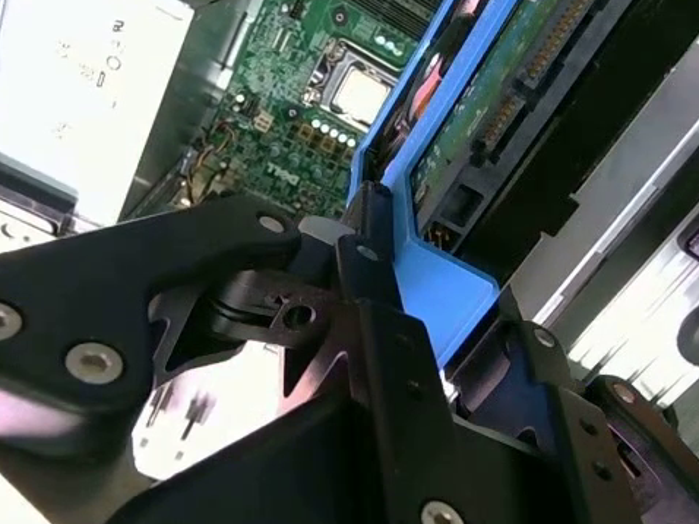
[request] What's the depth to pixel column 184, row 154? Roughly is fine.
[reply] 447 mm.
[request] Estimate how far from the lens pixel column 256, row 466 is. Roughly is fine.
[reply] 68 mm.
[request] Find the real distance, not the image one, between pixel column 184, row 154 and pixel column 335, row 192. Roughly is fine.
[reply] 117 mm.
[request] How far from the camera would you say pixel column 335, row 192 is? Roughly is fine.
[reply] 456 mm.
